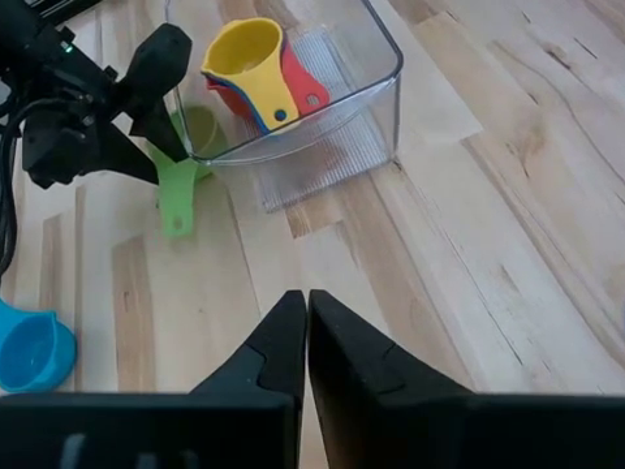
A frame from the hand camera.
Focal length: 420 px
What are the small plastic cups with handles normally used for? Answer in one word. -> Measuring
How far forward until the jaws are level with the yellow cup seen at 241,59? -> 31.6 cm
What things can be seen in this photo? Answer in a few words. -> Colourful scoops, a clear container, robot grippers, a tabletop
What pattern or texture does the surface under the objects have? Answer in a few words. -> Wood grain in light planks
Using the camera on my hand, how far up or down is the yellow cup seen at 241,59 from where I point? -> 7.2 cm up
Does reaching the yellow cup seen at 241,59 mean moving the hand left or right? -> left
